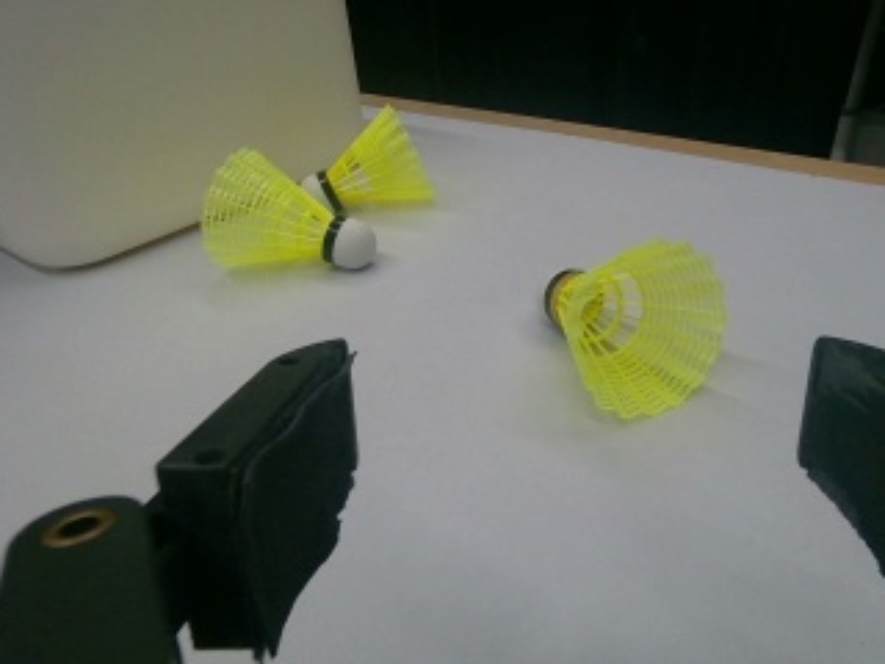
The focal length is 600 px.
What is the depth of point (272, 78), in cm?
38.0
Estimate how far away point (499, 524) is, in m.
0.184
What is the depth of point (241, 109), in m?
0.370
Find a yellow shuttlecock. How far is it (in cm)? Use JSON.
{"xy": [637, 311], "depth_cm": 25.9}
